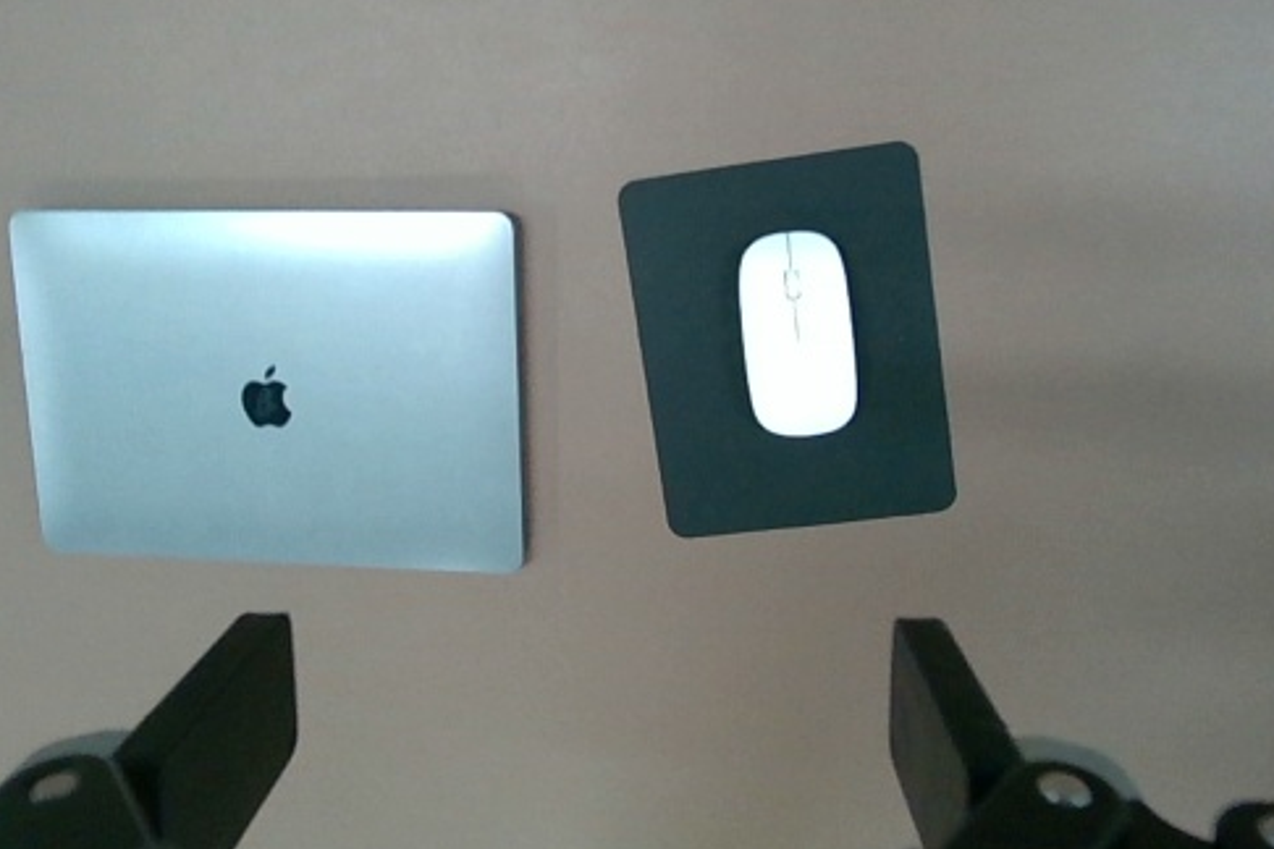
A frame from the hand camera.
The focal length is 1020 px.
[request] Would cropping away the left half of this picture keep the laptop in view?
(A) yes
(B) no
[reply] B
[request] Of the two ends of the x-interval covering the laptop and the white mouse, which, right or left, is set by the laptop?
(A) right
(B) left
[reply] B
